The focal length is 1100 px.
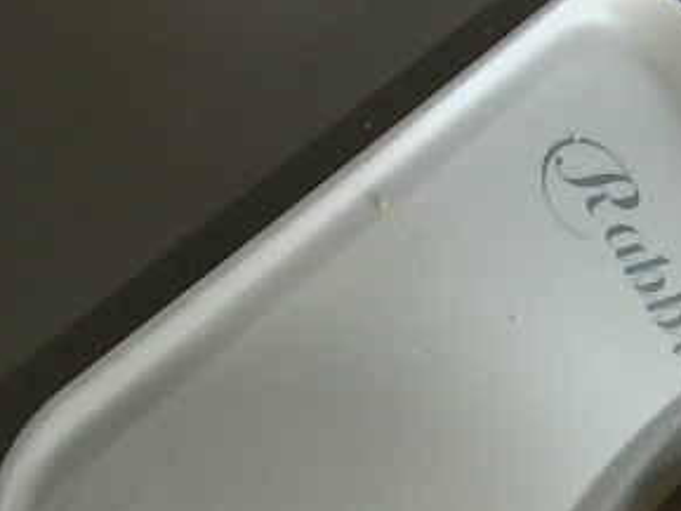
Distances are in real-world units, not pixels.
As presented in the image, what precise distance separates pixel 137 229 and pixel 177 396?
0.03 metres

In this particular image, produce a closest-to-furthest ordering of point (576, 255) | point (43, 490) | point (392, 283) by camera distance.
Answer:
1. point (43, 490)
2. point (392, 283)
3. point (576, 255)

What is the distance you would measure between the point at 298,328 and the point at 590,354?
8.0cm

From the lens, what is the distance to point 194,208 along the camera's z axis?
22.3 centimetres

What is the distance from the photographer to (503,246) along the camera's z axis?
25.8cm

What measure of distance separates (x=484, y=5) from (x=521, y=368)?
0.09m

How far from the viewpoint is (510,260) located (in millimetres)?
259

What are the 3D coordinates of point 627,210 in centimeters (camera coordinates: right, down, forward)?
(7.3, -1.1, 28.0)

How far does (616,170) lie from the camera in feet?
0.92

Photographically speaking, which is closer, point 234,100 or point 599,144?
point 234,100

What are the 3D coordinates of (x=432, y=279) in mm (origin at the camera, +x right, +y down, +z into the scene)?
(21, 5, 247)

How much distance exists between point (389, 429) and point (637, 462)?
0.190ft

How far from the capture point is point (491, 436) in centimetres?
24.8

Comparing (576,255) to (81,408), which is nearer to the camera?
(81,408)

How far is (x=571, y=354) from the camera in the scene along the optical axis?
0.864 feet

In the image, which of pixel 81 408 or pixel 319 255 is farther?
pixel 319 255

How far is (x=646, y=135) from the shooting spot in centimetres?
28.7

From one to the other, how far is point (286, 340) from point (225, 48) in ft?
0.20

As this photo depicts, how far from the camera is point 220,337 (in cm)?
21.7

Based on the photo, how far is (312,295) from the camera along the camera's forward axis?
0.23 metres

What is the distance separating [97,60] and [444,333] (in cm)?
9.3

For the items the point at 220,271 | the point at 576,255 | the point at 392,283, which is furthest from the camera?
the point at 576,255

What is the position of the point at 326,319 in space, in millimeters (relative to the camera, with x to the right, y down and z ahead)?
(-3, 13, 231)
